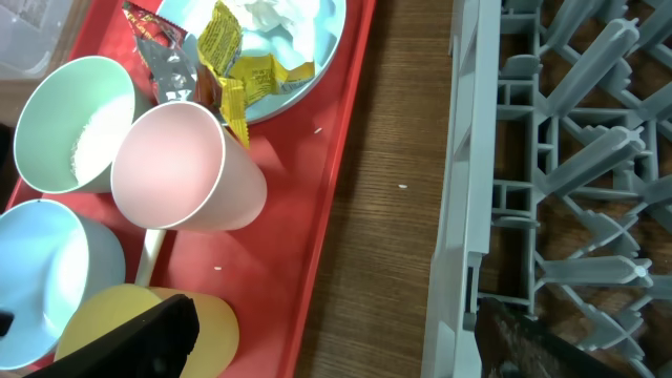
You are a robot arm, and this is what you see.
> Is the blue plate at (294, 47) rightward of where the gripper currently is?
nope
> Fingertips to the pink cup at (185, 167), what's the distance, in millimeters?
Roughly 172 millimeters.
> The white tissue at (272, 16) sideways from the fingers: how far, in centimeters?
Approximately 4.8 centimeters left.
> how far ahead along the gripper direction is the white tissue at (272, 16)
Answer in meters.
Roughly 0.221 meters.
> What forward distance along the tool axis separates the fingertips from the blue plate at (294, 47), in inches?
Roughly 8.4 inches.
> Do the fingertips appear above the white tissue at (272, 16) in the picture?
Nope.
